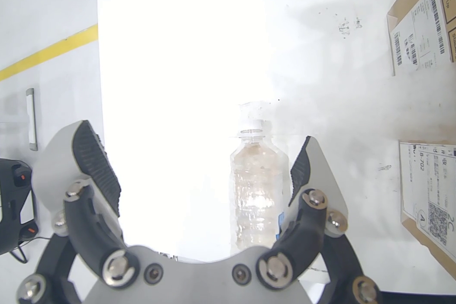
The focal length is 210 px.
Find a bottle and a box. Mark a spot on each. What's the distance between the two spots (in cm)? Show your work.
Bottle: pixel (256, 182), depth ≈ 28.2 cm
Box: pixel (417, 25), depth ≈ 14.8 cm
Difference across the image ≈ 18.2 cm
Depth difference = 28.2 − 14.8 = 13.4 cm
Distance = √(difference across the image² + depth difference²) = √(18.2² + 13.4²) = 22.6 cm
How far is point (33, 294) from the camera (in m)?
0.061
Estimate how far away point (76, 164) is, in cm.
9.2
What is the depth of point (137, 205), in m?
0.368
